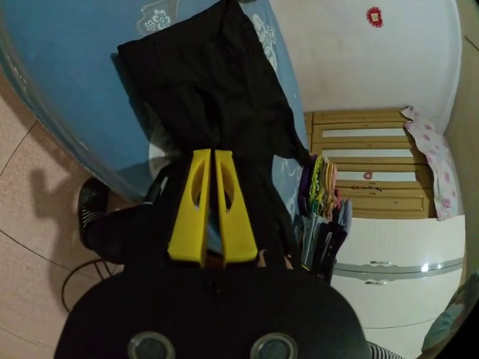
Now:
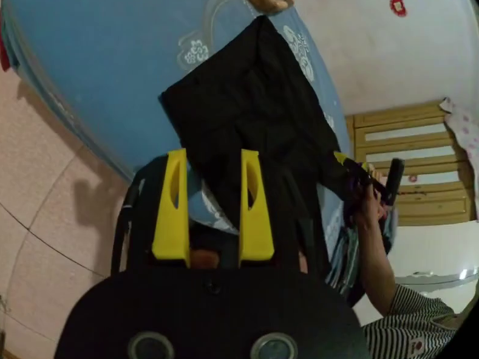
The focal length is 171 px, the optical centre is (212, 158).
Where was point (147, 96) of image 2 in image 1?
[100, 55]
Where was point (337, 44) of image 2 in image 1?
[306, 43]
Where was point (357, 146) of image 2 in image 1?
[314, 141]
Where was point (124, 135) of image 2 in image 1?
[72, 90]
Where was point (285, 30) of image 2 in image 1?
[254, 18]
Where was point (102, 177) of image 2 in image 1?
[54, 156]
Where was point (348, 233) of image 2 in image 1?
[303, 221]
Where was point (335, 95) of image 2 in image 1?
[296, 87]
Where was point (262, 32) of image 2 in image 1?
[229, 12]
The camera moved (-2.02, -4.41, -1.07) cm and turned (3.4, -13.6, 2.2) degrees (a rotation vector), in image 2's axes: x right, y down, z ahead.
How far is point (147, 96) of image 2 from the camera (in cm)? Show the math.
Same point in image 1: (100, 55)
Lens distortion: too large to triangulate
Depth ≈ 27.5 cm
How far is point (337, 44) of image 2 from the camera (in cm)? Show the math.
Same point in image 1: (306, 43)
Lens distortion: too large to triangulate
Depth ≈ 202.6 cm
